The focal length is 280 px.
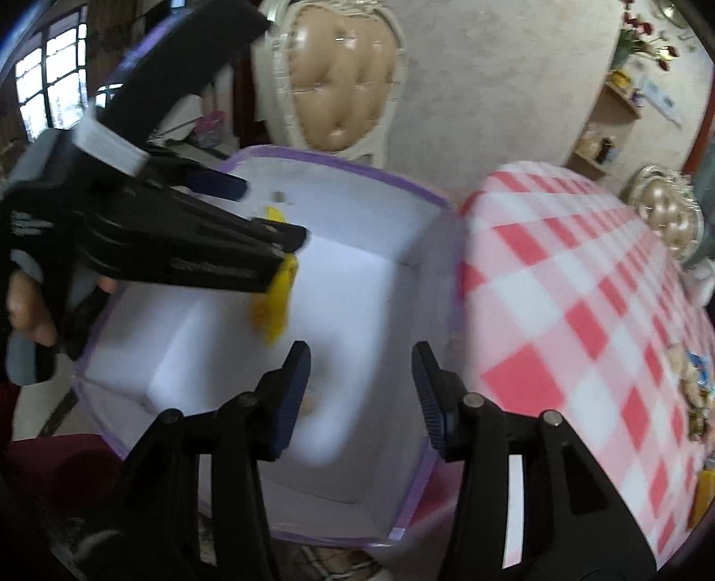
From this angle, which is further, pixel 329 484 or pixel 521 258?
pixel 521 258

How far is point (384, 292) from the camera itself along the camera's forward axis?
0.313 meters

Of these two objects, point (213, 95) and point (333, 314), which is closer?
point (333, 314)

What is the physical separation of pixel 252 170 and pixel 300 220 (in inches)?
3.61

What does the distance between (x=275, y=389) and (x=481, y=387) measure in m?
0.114

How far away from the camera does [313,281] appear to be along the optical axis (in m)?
0.306

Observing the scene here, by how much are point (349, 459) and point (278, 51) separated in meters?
0.570

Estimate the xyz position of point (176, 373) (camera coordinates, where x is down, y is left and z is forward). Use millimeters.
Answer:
(95, 186, 221)

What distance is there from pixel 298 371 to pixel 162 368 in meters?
0.219

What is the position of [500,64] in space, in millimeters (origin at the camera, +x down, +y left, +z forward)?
(-790, -514, 674)

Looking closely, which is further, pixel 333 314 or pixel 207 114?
pixel 207 114

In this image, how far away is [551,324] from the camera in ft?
0.573

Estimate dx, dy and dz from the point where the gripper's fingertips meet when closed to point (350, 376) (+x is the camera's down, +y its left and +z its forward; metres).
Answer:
(0.054, 0.011, 0.120)

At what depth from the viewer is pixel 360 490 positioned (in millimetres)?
185

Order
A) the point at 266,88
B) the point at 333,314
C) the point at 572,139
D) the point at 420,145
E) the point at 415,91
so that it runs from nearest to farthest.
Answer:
1. the point at 333,314
2. the point at 266,88
3. the point at 572,139
4. the point at 415,91
5. the point at 420,145

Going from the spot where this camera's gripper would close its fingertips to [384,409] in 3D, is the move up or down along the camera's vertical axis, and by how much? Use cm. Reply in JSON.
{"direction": "down", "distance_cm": 8.3}

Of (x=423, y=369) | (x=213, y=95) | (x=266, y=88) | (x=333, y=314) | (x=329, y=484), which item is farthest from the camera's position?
(x=213, y=95)

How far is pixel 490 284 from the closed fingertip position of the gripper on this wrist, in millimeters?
119

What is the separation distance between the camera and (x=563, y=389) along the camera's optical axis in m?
0.139

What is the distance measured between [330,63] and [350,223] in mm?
380

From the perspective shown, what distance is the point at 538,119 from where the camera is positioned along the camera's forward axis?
730 millimetres

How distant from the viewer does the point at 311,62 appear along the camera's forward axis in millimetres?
391

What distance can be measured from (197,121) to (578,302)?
2.434 m

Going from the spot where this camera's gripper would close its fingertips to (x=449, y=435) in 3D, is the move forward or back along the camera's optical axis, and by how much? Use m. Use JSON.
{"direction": "back", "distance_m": 0.061}

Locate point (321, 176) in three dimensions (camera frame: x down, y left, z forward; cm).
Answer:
(-11.4, 4.3, 28.6)

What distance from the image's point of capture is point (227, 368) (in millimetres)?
236

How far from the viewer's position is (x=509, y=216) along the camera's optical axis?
0.262 m
